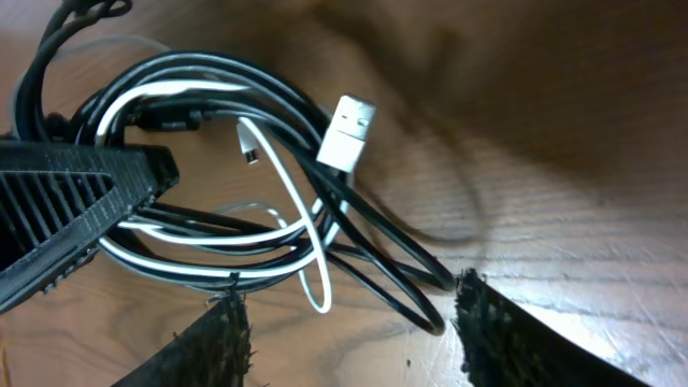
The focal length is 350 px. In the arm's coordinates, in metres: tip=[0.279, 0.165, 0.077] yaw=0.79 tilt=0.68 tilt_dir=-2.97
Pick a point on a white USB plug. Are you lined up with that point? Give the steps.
White USB plug: at (346, 132)
Where the gripper would land, going straight down: (429, 264)
Offset right in the picture ≈ -0.016 m
Offset up in the picture ≈ 0.055 m
Picture right, in the arm's axes = (cos(yaw), sin(yaw)) = (cos(0.79), sin(0.79)) = (0.704, 0.710)
Picture up, in the arm's axes = (-sin(yaw), cos(yaw)) = (-0.710, 0.704)
Move = offset right × picture right + offset up × picture up = -0.016 × (0.704, 0.710) + 0.055 × (-0.710, 0.704) = (-0.050, 0.027) m
Target = tip + move = (0.279, 0.165) + (-0.050, 0.027) = (0.229, 0.192) m
Distance to move = √((-0.050)² + 0.027²) = 0.057 m
Lined up (within 0.02 m)? 0.057 ≥ 0.02, so no
